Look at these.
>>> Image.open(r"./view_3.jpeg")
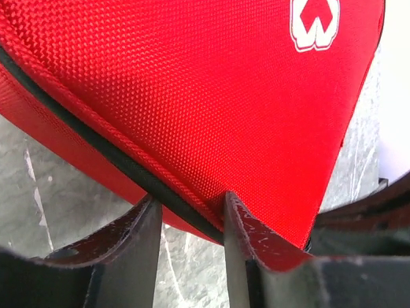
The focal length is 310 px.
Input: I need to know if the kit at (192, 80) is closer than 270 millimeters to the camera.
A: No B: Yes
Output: B
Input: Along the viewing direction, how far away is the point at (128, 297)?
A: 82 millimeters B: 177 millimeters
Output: A
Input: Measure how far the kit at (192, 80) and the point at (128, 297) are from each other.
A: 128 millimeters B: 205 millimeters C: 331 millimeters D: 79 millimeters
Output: D
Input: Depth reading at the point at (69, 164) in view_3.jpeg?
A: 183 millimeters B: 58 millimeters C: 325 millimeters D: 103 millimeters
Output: A
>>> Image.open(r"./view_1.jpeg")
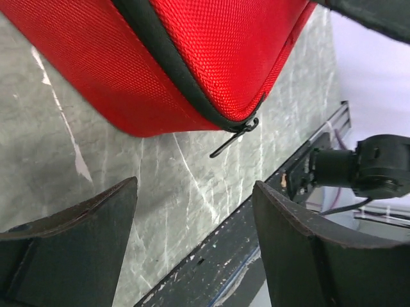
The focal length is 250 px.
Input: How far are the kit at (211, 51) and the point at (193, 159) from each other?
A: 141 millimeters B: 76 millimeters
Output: A
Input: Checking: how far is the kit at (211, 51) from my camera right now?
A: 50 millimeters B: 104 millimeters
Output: B
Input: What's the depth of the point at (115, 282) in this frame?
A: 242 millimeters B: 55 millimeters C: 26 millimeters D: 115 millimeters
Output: D
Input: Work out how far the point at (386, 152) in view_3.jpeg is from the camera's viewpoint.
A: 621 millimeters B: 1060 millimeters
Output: A
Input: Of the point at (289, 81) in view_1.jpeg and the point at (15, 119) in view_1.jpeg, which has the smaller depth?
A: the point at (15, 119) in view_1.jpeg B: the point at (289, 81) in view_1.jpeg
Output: A
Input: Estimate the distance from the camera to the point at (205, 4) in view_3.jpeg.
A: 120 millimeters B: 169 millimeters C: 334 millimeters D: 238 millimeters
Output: A
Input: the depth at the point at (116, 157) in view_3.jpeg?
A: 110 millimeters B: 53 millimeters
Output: A
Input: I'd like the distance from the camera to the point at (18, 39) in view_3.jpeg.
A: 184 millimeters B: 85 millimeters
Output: B
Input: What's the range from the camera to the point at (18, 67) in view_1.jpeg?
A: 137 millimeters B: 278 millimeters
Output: A
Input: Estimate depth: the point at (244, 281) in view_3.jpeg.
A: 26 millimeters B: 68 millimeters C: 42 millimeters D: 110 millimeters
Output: B
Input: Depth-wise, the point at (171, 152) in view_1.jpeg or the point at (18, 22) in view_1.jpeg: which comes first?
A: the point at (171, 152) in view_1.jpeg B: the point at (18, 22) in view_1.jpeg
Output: B
